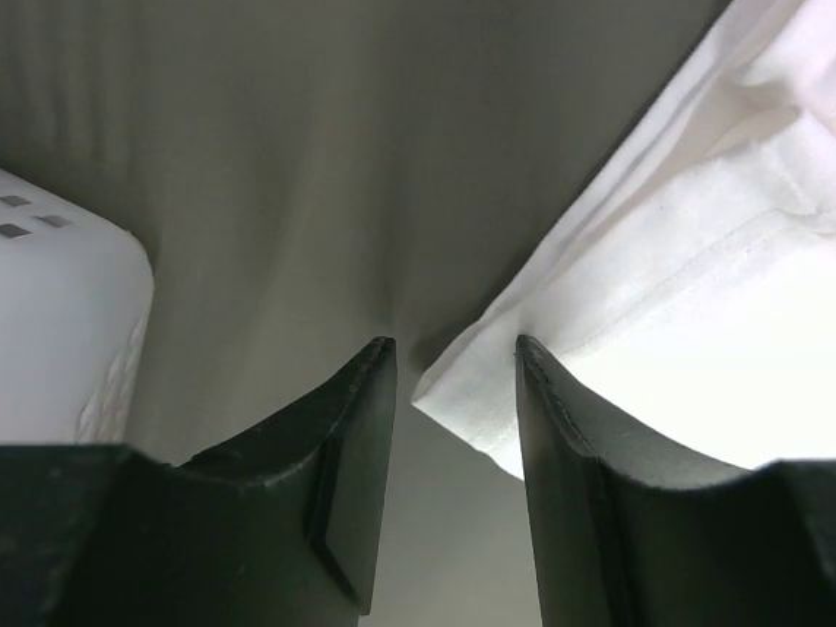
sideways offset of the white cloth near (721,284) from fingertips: 6.4 cm right
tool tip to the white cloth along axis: 0.5 cm
